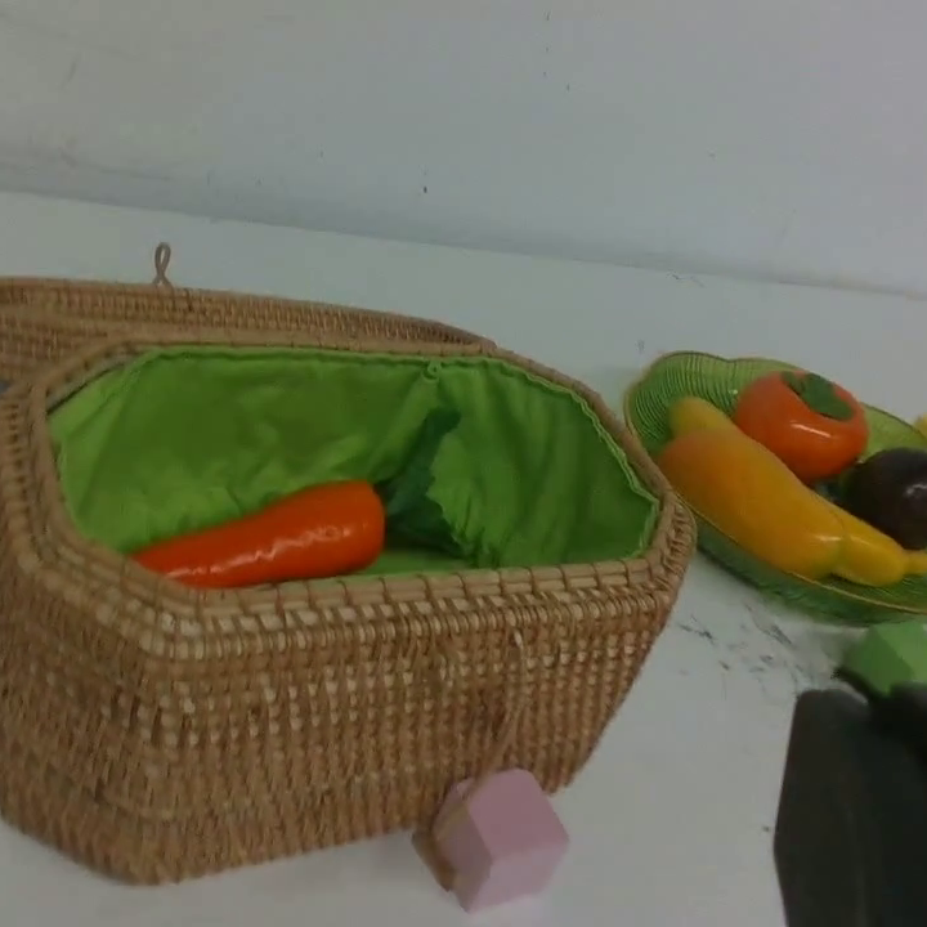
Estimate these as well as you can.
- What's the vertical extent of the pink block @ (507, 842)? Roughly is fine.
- Approximately 4 cm
